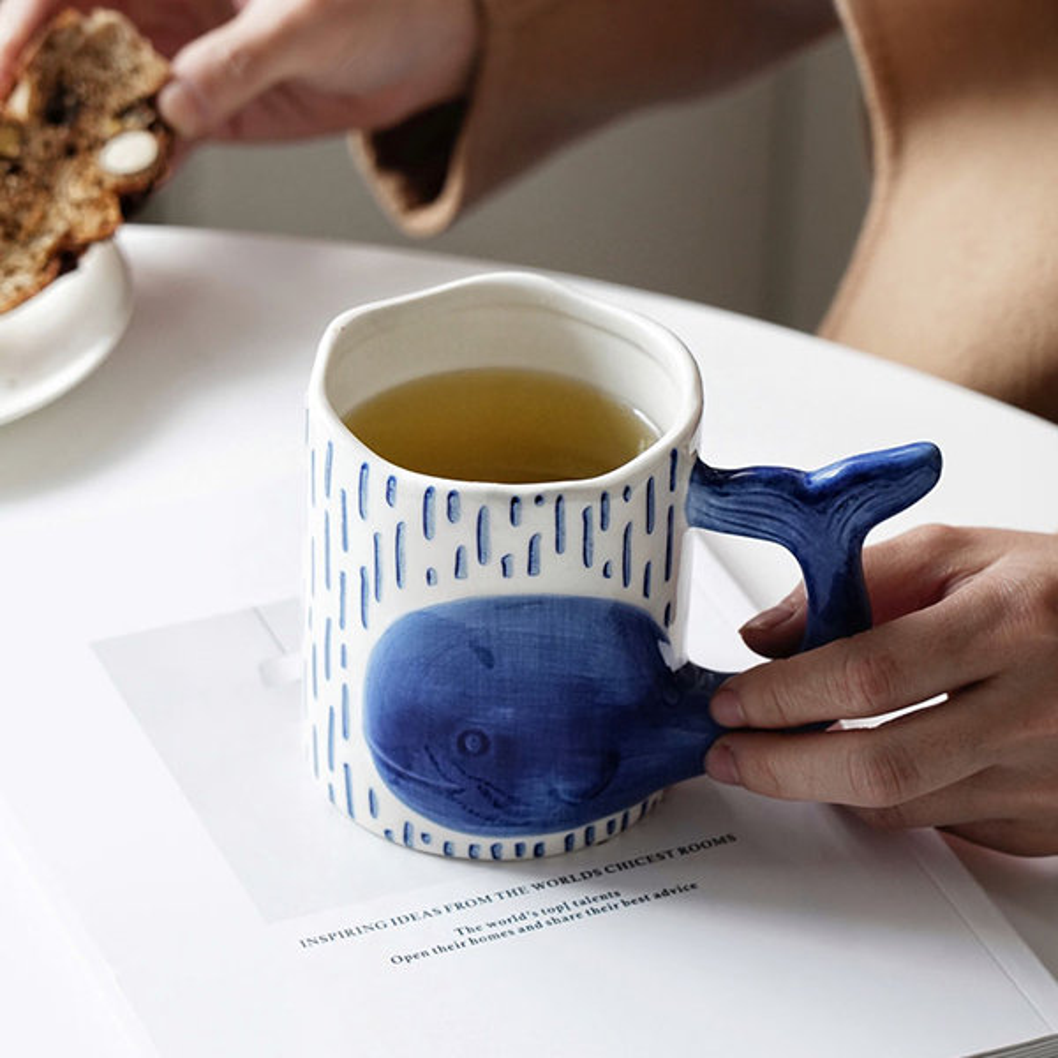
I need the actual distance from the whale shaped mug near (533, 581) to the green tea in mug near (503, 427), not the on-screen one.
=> About 0.053 m, straight-line.
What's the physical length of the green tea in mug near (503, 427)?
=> 0.070 m or so.
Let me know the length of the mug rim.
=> It's 0.084 m long.
